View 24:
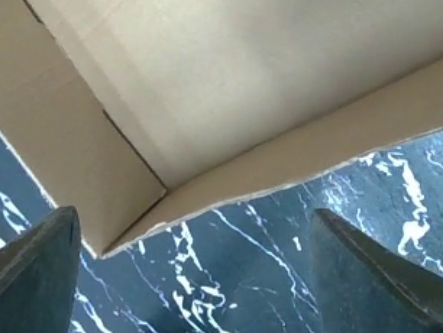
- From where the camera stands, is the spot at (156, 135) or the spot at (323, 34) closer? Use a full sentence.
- Between the spot at (156, 135) and the spot at (323, 34), the lens is nearest to the spot at (323, 34).
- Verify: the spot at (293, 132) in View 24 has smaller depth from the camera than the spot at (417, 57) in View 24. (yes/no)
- No.
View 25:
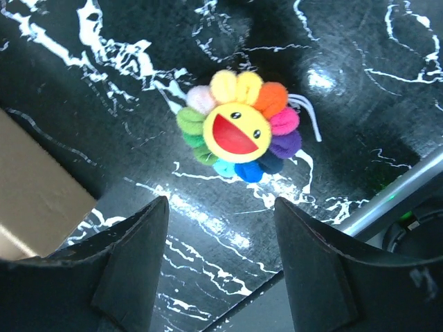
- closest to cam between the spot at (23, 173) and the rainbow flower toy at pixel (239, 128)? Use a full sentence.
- Comparing the spot at (23, 173) and the rainbow flower toy at pixel (239, 128), the smaller distance from the camera belongs to the rainbow flower toy at pixel (239, 128).
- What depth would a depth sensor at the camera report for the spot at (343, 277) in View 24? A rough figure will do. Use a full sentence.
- The depth of the spot at (343, 277) in View 24 is 12 centimetres.
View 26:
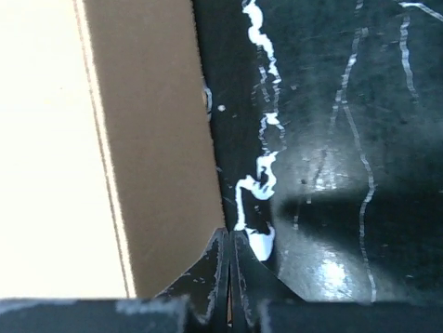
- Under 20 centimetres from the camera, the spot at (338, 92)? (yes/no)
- Yes.
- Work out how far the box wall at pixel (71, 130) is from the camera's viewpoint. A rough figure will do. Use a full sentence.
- The distance from the camera to the box wall at pixel (71, 130) is 14 centimetres.
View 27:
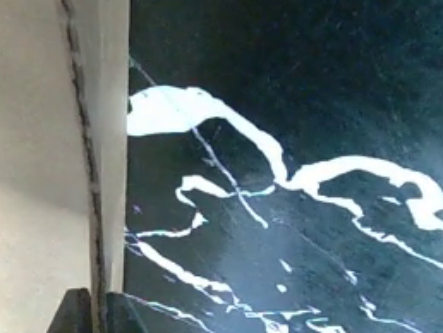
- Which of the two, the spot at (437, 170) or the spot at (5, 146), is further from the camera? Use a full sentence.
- Of the spot at (437, 170) and the spot at (5, 146), the more remote from the camera is the spot at (5, 146).
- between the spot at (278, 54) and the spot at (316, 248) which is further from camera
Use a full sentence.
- Comparing how far the spot at (278, 54) and the spot at (316, 248) are from the camera, the farther is the spot at (316, 248).
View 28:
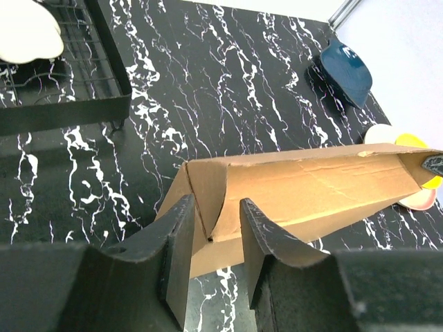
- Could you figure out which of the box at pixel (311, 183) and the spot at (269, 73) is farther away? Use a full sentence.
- Comparing the box at pixel (311, 183) with the spot at (269, 73), the object at greater depth is the spot at (269, 73).
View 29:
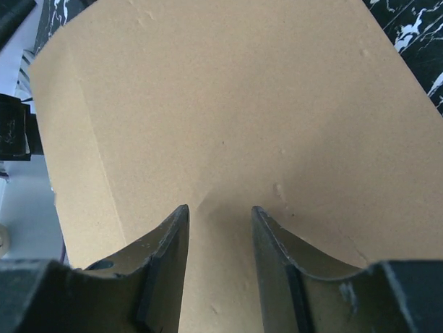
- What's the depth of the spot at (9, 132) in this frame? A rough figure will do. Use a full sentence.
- The camera sees the spot at (9, 132) at a depth of 37 centimetres.
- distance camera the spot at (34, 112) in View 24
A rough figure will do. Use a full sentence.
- The depth of the spot at (34, 112) in View 24 is 30 centimetres.
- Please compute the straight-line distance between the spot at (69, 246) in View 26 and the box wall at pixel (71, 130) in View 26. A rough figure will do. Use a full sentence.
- The distance of the spot at (69, 246) in View 26 from the box wall at pixel (71, 130) in View 26 is about 5 centimetres.
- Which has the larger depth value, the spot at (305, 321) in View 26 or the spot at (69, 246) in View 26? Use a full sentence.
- Of the spot at (305, 321) in View 26 and the spot at (69, 246) in View 26, the more remote from the camera is the spot at (69, 246) in View 26.
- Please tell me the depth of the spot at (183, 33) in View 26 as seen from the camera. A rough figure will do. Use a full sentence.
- Measured from the camera, the spot at (183, 33) in View 26 is 17 centimetres away.
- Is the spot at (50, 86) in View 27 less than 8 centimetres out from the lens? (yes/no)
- No.
